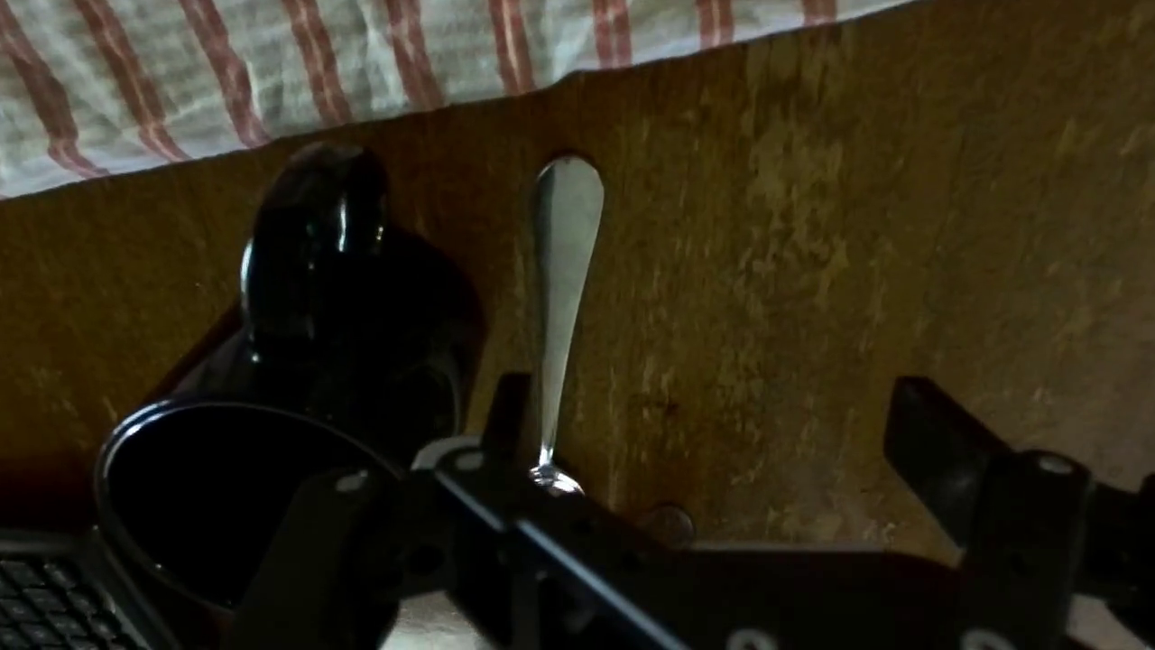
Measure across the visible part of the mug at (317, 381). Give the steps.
Actual size ≈ 12.4 cm
Edges: (182, 591), (413, 235)
Size in pixels = √((413 − 182)² + (591 − 235)²) = 424 px
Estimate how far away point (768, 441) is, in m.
0.276
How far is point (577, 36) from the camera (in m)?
0.183
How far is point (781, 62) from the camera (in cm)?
19.6
